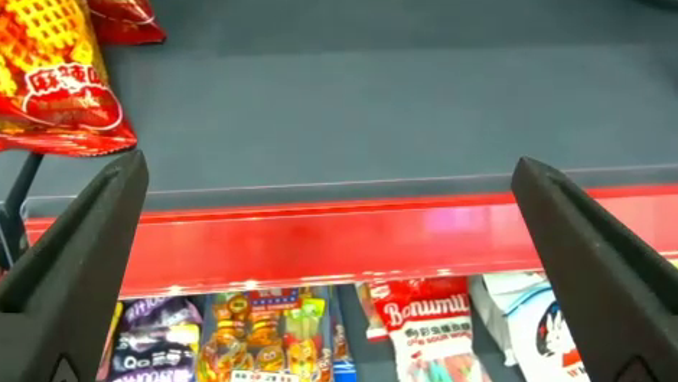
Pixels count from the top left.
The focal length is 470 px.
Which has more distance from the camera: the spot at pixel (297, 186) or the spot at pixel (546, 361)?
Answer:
The spot at pixel (546, 361).
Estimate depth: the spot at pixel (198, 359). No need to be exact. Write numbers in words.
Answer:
Fifty-six centimetres.
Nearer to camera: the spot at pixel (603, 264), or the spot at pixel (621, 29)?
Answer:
The spot at pixel (603, 264).
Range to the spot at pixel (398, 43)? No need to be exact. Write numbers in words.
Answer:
Thirty-two centimetres.
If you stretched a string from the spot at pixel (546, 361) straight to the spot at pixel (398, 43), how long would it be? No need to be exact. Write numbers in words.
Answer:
Forty-five centimetres.
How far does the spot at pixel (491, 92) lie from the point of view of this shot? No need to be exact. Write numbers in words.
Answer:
Twenty-nine centimetres.
